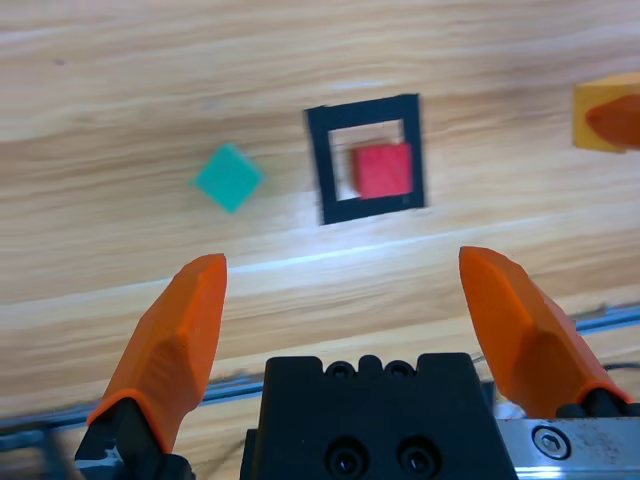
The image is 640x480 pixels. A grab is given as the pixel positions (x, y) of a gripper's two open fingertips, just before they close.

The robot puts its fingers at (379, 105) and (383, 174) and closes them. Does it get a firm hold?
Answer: No

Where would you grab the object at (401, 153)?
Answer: [[340, 172], [411, 164]]

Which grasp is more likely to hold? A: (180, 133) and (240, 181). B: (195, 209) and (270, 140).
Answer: B

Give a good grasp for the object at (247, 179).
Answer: [[204, 150], [260, 199]]

